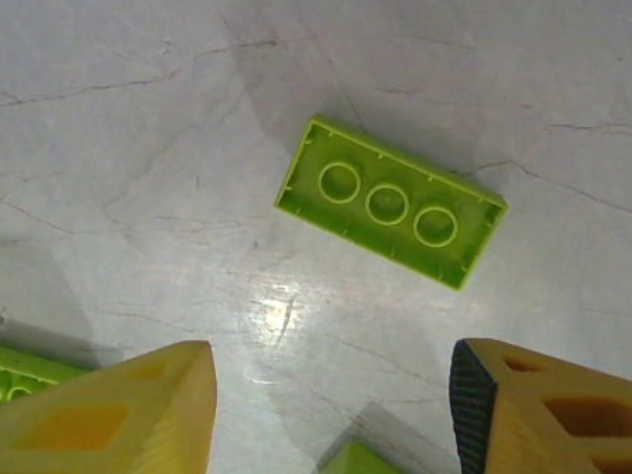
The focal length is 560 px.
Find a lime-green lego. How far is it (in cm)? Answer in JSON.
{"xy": [370, 193], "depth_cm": 16.9}
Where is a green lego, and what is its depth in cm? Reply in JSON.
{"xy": [354, 473], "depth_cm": 18.9}
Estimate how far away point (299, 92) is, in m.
0.178
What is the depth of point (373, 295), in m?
0.191
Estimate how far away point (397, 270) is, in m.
0.187
